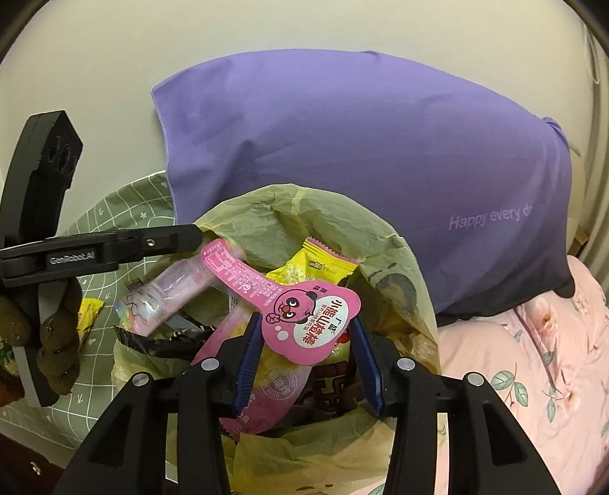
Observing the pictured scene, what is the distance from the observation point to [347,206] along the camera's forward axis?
0.173 m

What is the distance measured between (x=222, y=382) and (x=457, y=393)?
0.082 metres

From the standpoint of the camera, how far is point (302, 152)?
274 millimetres

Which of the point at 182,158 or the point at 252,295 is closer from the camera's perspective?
the point at 252,295

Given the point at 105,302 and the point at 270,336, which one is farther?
the point at 105,302

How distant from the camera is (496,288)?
1.472ft

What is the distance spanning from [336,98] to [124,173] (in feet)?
1.314

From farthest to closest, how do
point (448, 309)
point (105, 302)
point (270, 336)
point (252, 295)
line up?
point (448, 309) → point (105, 302) → point (252, 295) → point (270, 336)

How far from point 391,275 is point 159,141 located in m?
0.429

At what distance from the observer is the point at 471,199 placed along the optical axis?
1.145ft

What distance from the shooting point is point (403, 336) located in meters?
0.107

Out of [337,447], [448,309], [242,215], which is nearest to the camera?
[337,447]

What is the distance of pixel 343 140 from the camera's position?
27.7cm

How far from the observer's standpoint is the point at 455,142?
0.301 meters

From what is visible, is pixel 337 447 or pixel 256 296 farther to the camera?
pixel 256 296

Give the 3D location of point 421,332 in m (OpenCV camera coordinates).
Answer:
(0.054, 0.039, 0.098)

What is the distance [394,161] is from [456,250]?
0.223 meters

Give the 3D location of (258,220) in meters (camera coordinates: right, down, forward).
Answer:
(-0.041, -0.024, 0.211)

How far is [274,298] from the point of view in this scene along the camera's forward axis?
0.123 metres

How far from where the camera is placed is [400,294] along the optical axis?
0.116 metres

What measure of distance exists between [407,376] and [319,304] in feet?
0.196

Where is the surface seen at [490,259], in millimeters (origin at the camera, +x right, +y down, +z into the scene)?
(382, 21, 391)

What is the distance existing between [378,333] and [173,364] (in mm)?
135
